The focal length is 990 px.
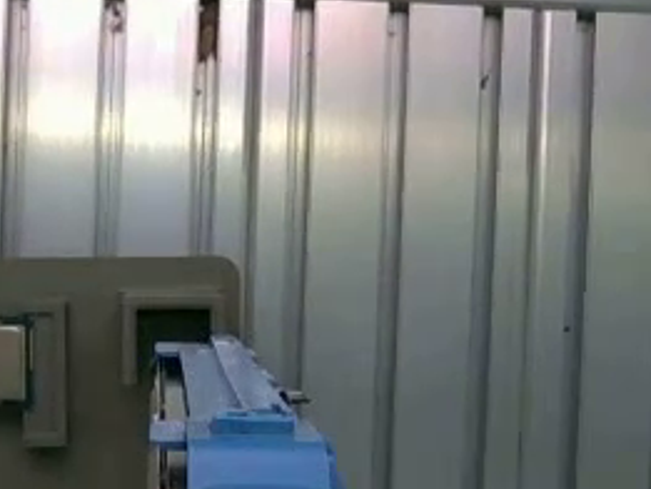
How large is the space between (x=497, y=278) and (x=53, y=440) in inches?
7.81

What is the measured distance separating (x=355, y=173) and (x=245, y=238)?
2.12 inches

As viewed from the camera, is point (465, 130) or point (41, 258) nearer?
point (41, 258)

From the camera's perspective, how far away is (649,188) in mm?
449

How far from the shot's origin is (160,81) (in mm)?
413

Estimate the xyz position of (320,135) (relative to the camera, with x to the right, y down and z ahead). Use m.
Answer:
(-0.003, -0.046, 0.424)

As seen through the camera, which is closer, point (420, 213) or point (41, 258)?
point (41, 258)

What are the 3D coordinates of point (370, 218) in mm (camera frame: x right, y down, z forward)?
(18, -11, 427)

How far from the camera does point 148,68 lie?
16.21 inches

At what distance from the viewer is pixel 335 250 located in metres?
0.425

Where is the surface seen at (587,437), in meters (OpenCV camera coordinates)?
(0.110, 0.083, 0.443)

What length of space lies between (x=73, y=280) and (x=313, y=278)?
0.100 metres

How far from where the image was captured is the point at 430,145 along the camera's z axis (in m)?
0.432

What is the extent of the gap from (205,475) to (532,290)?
1.100ft

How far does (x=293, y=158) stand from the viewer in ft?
1.390

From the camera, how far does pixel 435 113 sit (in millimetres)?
433

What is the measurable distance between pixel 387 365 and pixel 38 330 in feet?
0.485

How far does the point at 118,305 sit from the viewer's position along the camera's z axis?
0.398 meters

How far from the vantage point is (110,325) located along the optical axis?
15.65 inches

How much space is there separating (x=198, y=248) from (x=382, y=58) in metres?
0.112
